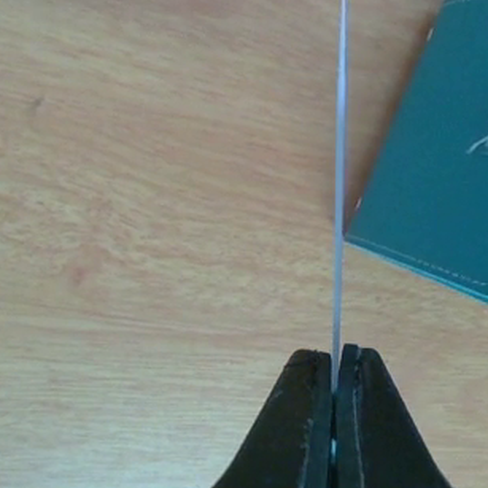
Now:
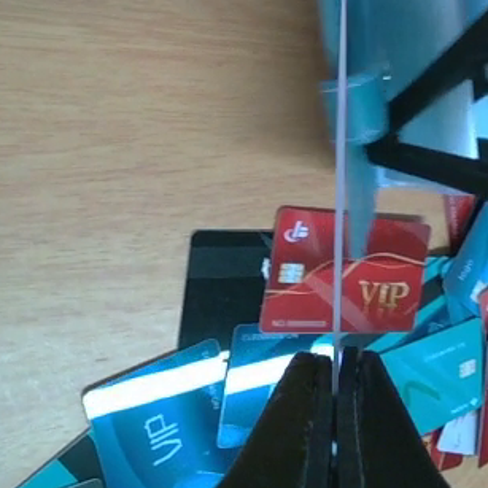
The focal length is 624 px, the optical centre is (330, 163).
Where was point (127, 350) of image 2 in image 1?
out of view
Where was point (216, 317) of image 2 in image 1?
out of view
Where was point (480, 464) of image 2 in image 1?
out of view
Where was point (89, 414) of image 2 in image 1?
out of view
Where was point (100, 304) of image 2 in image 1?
out of view
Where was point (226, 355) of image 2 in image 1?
out of view
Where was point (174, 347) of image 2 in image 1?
out of view
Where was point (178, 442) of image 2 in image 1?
out of view
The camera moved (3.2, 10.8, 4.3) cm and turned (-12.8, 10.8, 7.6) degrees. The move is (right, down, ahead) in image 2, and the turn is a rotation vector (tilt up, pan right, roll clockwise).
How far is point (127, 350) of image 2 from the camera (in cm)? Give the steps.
Same point in image 1: out of view, so can't triangulate
Estimated depth ≈ 23.3 cm
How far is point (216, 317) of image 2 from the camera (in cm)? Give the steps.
Same point in image 1: out of view, so can't triangulate
Estimated depth ≈ 25.1 cm
